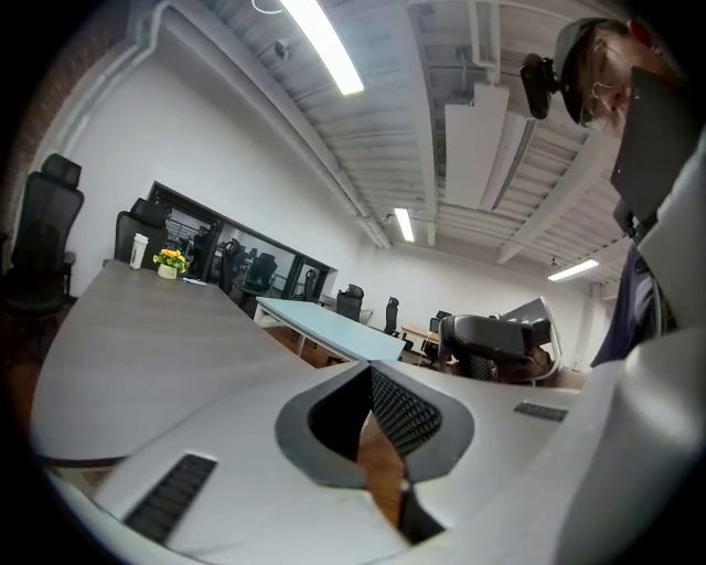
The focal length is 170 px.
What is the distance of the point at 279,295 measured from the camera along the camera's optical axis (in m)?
2.948

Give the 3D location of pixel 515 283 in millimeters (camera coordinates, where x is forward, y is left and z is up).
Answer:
(3020, -3383, -165)

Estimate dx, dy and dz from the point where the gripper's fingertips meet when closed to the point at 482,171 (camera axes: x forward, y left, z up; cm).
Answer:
(119.4, -115.8, 110.6)

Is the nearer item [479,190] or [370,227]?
[479,190]

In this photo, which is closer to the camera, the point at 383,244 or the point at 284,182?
the point at 284,182

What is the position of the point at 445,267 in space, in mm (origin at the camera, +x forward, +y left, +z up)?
(3707, -1852, 195)

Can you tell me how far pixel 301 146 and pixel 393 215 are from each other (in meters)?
1.906

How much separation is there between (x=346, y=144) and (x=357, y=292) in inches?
82.07

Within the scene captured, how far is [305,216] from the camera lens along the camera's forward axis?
259.0 centimetres

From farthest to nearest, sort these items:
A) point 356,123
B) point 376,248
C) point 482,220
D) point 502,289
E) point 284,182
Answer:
1. point 376,248
2. point 502,289
3. point 482,220
4. point 284,182
5. point 356,123

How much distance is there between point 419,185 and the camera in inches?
94.23

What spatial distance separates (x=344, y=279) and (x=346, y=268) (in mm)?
289

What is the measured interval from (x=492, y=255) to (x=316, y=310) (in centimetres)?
393.6

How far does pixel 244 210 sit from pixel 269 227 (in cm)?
43.6

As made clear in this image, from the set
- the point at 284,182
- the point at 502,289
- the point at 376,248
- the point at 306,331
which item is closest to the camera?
the point at 306,331

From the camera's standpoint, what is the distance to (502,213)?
213.0 cm

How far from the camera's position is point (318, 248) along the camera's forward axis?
309.0 cm

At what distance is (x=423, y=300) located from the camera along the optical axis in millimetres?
3743

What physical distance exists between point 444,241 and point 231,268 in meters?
4.139

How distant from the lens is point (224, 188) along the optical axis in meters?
1.376

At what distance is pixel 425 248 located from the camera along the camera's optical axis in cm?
396.1

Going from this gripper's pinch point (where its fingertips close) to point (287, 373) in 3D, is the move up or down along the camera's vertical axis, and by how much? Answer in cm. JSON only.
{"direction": "down", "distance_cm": 31.0}

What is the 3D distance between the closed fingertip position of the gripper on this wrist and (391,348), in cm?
130.5

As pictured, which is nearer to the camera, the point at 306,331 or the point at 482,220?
the point at 306,331

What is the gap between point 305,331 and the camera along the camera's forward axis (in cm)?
108.6

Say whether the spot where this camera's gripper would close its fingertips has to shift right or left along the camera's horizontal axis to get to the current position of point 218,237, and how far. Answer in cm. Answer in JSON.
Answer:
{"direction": "left", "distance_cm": 186.9}

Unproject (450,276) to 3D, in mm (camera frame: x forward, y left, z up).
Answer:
(3625, -1952, -14)
